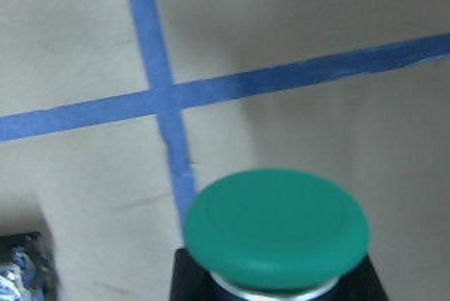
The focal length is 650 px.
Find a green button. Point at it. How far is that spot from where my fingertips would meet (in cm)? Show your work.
Where the fingertips would meet: pixel (268, 288), depth ≈ 16.0 cm
Green button: pixel (268, 228), depth ≈ 13.8 cm
Ahead = object depth − fingertip depth = 13.8 − 16.0 = -2.2 cm
Right of the fingertips ≈ -0.2 cm
Down from the fingertips ≈ -2.1 cm
Total distance = √(ahead² + right² + down²) = √((-2.2)² + (-0.2)² + (-2.1)²) = 3.0 cm
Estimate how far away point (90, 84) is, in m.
0.256
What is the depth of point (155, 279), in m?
0.273
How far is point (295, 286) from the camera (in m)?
0.129
